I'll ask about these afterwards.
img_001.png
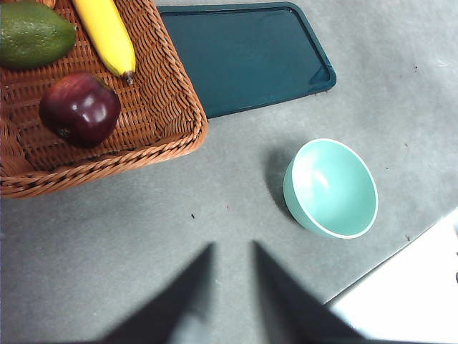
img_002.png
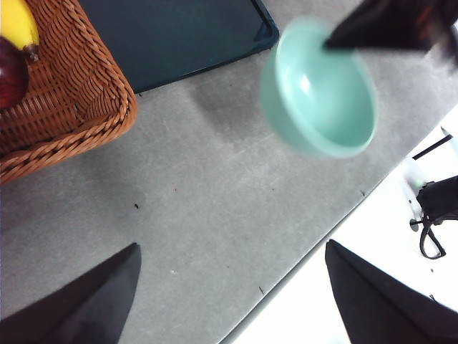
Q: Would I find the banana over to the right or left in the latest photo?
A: left
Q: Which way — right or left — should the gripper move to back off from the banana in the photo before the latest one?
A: right
